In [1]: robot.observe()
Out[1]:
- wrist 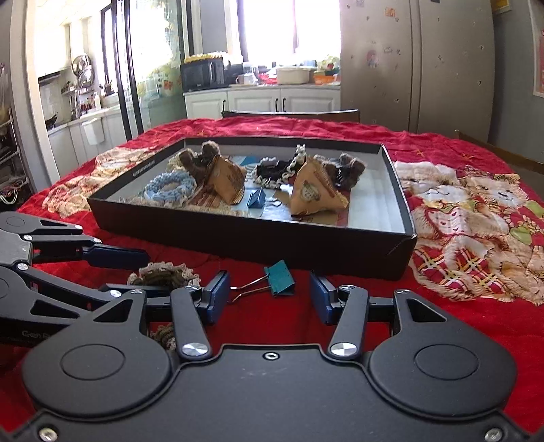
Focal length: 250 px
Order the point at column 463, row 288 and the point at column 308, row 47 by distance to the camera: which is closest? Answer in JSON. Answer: {"value": "point at column 463, row 288"}
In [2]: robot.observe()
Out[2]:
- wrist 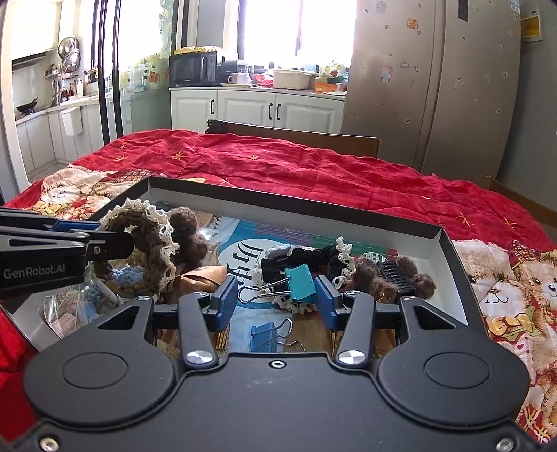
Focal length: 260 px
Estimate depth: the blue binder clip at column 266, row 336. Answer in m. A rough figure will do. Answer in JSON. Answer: {"value_m": 0.15}
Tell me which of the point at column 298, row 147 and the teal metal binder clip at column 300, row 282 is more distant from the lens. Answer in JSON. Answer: {"value": "point at column 298, row 147"}
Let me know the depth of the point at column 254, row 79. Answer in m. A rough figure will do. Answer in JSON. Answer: {"value_m": 1.70}
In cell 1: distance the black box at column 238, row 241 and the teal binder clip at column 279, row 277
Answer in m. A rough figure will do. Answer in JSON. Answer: {"value_m": 0.04}
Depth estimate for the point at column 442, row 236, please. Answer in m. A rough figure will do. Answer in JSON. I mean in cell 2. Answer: {"value_m": 0.21}
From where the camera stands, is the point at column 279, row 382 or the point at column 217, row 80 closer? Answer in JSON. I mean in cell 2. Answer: {"value": "point at column 279, row 382"}
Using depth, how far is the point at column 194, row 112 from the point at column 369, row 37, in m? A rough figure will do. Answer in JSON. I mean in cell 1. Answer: {"value_m": 1.57}
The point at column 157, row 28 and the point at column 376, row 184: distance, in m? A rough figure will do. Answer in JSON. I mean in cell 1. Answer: {"value_m": 2.37}
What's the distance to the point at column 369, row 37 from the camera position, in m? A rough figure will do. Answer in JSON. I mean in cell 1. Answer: {"value_m": 1.01}
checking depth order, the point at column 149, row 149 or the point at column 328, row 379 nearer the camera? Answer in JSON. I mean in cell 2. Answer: {"value": "point at column 328, row 379"}
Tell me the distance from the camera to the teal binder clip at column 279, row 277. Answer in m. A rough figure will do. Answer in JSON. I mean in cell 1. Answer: {"value_m": 0.17}
